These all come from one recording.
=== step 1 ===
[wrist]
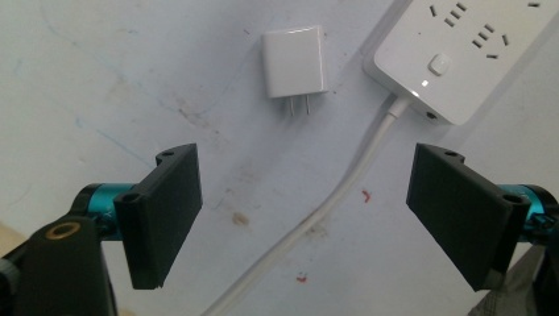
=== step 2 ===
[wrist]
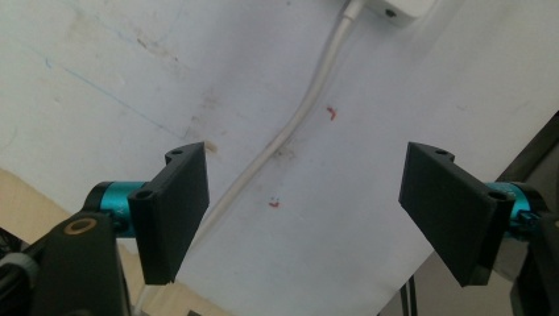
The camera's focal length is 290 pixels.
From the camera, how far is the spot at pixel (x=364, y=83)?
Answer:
230 mm
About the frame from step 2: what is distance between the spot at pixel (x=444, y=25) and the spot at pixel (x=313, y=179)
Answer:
158 mm
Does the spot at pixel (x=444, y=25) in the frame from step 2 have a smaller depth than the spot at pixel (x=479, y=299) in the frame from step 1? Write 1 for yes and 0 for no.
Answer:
1
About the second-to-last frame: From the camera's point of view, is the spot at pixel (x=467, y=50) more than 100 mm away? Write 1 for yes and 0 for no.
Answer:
1
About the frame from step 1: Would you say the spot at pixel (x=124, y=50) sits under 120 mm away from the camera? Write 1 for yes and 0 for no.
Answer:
0
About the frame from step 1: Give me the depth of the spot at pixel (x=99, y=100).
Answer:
247 mm
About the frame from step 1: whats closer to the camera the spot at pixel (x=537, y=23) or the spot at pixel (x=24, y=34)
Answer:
The spot at pixel (x=537, y=23)
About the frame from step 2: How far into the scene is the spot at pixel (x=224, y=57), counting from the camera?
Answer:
239 mm
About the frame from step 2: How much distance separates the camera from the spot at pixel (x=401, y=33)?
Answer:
219 mm
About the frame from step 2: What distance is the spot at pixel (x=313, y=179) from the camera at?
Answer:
253 mm
